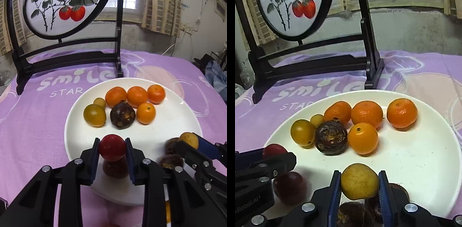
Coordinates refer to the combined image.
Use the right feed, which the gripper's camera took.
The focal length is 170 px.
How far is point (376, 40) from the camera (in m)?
0.880
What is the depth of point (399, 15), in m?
0.737
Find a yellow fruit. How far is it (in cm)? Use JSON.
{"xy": [359, 181], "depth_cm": 10.2}
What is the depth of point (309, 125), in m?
0.231
